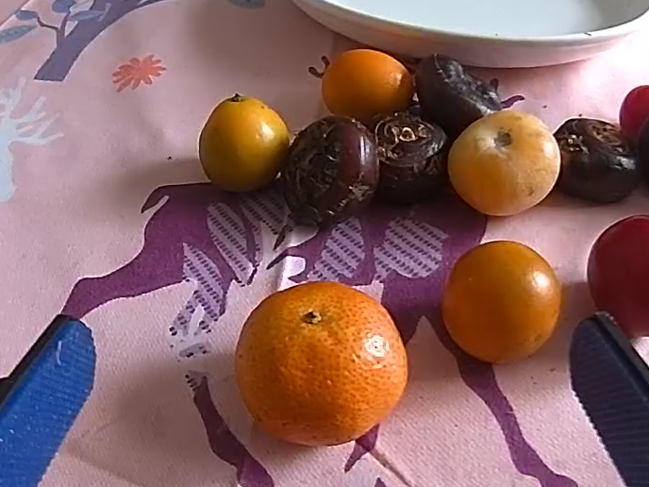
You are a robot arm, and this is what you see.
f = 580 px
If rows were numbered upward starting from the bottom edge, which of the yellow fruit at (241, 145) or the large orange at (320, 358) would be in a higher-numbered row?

The yellow fruit.

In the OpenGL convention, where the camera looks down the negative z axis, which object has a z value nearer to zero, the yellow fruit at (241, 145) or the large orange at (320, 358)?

The large orange.

